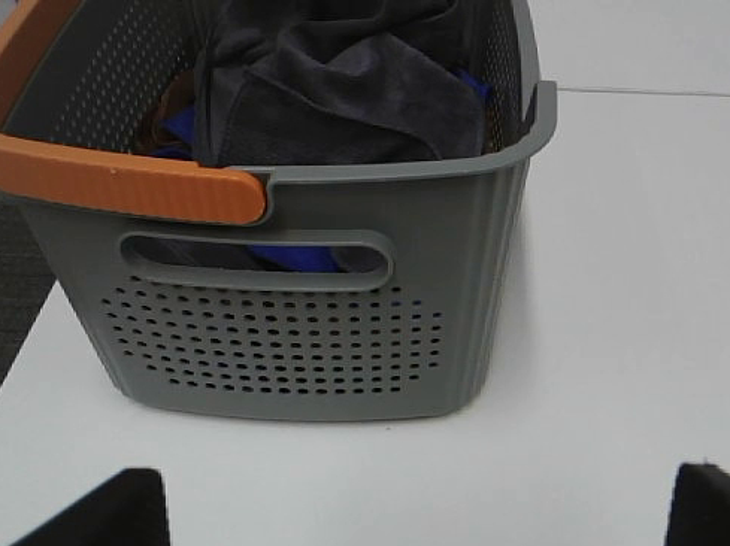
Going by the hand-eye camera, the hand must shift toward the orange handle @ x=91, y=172 up.
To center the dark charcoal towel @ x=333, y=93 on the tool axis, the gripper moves 52 mm to the left and 42 mm up.
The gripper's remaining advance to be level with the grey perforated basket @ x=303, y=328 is 238 mm.
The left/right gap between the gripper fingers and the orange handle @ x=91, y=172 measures 123 mm to the left.
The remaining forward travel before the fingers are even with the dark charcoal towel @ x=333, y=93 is 429 mm.
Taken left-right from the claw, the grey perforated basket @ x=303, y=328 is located 53 mm to the left.
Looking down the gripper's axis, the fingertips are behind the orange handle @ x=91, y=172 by 189 mm.
